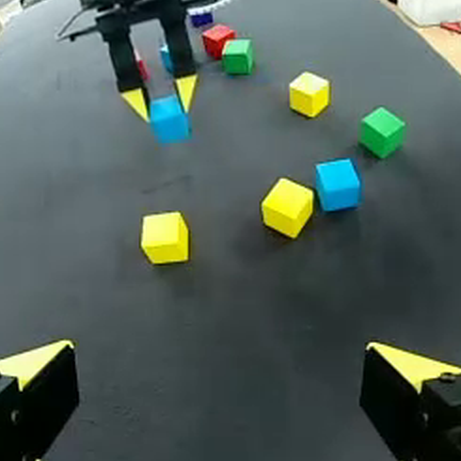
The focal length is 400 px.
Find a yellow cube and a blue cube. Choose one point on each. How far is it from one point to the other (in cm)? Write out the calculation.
Yellow cube: at (288, 200), depth ~ 30.6 cm
Blue cube: at (339, 187), depth ~ 30.5 cm
Offset in the image plane ~ 4.3 cm
Depth offset = 30.6 - 30.5 = 0.1 cm
Straight-line distance = sqrt(offset in the image plane**2 + depth offset**2) = sqrt(4.3**2 + 0.1**2) = 4.3 cm
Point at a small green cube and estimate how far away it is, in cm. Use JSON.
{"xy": [239, 53], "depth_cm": 43.5}
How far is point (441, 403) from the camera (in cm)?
6.9
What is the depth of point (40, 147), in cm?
45.2
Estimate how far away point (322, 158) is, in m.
0.362
